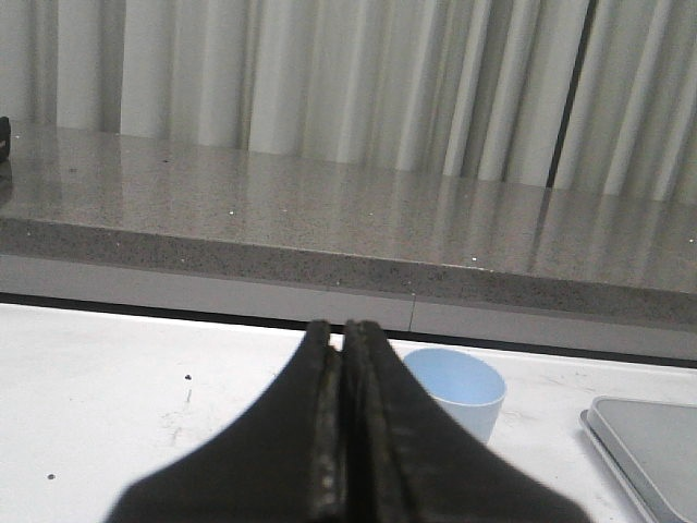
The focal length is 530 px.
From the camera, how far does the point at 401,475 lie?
0.215 feet

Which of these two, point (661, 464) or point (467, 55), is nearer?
point (661, 464)

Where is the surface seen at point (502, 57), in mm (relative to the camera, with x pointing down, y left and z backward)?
(-340, -290, -1016)

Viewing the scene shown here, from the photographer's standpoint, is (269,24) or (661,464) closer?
(661,464)

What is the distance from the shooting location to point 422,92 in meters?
1.03

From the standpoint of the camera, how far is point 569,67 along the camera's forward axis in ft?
3.33

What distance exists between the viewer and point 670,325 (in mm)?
608

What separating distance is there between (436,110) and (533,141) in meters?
0.20

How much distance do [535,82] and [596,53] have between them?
0.407 ft

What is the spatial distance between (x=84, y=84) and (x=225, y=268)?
70.4 centimetres

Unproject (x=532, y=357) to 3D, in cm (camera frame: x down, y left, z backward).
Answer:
(13.6, -20.7, -60.7)

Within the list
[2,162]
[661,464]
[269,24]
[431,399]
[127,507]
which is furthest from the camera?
[269,24]

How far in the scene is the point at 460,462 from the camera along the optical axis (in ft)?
0.23

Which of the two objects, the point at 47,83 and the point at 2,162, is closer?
the point at 2,162

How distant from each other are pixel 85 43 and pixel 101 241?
25.68 inches

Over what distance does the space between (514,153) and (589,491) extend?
79.9cm

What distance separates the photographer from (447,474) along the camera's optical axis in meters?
0.07

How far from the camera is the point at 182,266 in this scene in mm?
578

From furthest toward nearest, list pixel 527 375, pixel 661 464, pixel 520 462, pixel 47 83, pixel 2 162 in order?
pixel 47 83 > pixel 2 162 > pixel 527 375 > pixel 520 462 > pixel 661 464

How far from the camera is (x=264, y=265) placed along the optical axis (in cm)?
57.9

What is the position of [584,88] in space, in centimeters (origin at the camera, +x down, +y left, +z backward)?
(-28.9, -45.8, -104.8)

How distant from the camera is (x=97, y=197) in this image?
2.168 feet

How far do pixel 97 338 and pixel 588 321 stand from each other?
20.87 inches
